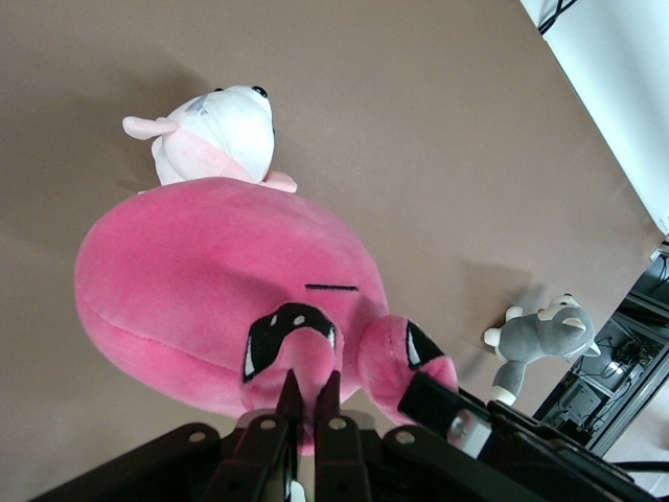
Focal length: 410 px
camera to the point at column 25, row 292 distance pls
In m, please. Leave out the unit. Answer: 0.480
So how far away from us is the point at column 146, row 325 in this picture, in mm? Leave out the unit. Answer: 190
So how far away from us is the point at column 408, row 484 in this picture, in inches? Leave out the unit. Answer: 4.2
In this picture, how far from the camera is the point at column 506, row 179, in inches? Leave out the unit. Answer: 29.5
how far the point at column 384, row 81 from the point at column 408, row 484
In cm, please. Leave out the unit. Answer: 55.9
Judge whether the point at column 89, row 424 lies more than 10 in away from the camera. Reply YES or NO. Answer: YES
